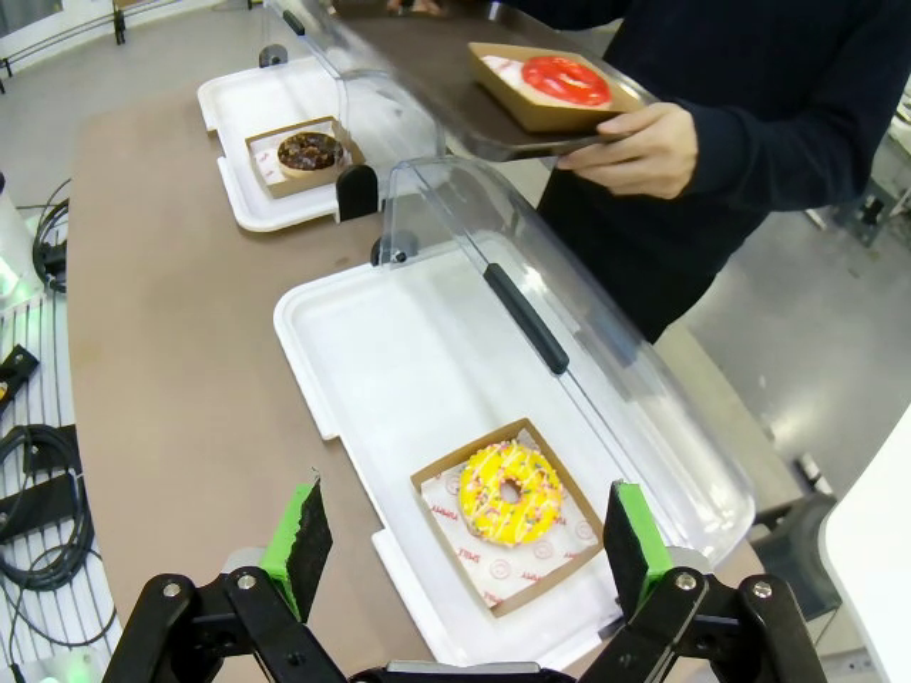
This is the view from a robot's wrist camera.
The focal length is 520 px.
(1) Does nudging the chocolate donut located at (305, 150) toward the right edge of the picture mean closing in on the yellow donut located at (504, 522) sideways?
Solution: yes
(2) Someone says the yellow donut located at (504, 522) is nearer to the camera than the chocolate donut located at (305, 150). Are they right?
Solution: yes
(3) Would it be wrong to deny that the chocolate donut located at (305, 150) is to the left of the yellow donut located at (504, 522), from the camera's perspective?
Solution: yes
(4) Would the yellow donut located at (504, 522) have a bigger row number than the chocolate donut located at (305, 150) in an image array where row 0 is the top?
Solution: yes
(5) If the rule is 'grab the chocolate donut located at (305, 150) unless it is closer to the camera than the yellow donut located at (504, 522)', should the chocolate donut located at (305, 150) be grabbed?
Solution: yes
